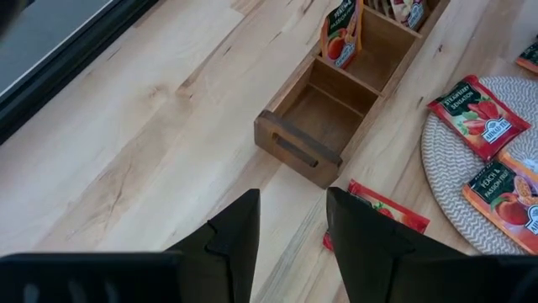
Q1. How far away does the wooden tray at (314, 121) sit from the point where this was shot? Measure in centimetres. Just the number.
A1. 26.2

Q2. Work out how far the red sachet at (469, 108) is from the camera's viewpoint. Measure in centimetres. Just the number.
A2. 26.2

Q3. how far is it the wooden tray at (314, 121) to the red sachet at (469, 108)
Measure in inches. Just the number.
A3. 5.9

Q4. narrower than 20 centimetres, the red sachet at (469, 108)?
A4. Yes.

